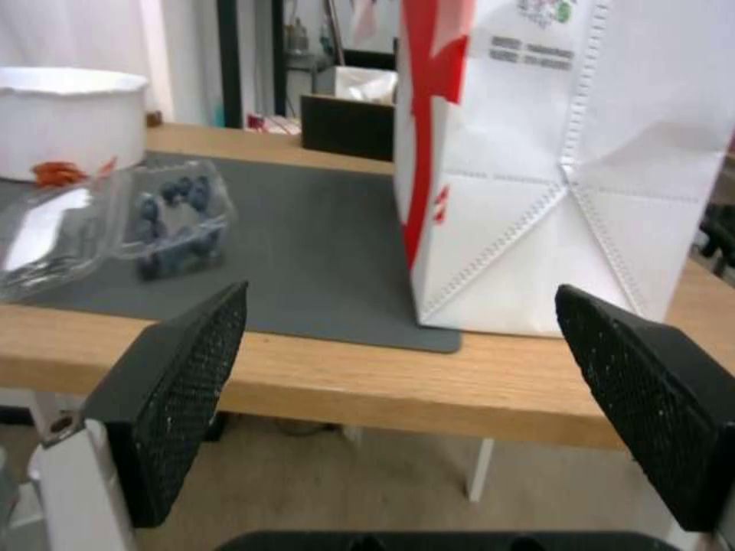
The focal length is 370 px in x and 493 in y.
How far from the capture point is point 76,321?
28.3 centimetres

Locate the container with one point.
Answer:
(180, 222)

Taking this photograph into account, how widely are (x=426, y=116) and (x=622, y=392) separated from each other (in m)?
0.23

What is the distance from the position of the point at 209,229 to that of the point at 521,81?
0.28m

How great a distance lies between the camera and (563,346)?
0.975 feet

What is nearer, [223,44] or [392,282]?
[392,282]

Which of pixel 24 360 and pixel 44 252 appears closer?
pixel 24 360

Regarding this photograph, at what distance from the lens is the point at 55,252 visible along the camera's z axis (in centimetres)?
30.9

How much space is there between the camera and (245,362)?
0.26 meters

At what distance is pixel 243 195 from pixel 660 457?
50.2 cm

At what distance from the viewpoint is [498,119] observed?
0.24 m

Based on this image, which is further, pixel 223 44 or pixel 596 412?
pixel 223 44

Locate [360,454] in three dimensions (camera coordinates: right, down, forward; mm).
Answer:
(-19, 439, 1216)

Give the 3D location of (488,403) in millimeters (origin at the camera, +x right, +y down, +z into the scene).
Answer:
(80, 63, 243)

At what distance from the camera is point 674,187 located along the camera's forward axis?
258mm

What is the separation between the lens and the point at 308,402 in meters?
0.25

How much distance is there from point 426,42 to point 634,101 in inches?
5.74

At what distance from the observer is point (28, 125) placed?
1.473 ft

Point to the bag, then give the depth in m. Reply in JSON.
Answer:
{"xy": [566, 160], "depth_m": 0.256}
